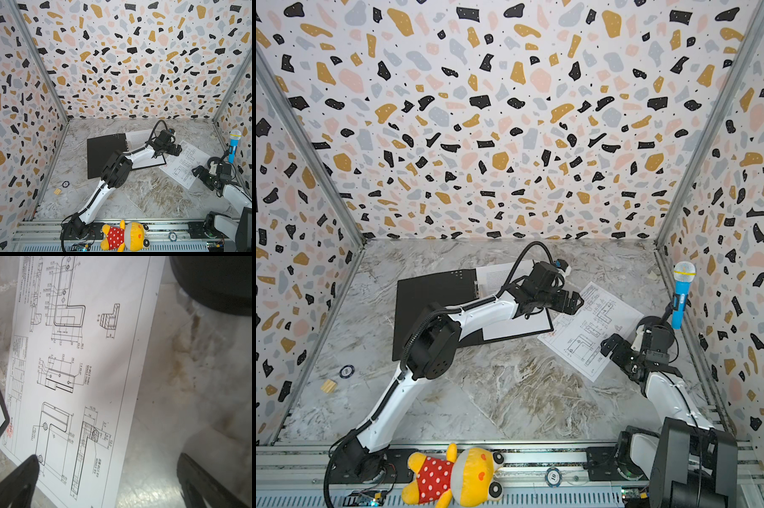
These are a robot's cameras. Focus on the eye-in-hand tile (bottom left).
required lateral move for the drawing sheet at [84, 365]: left
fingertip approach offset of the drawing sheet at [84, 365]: 0.068 m
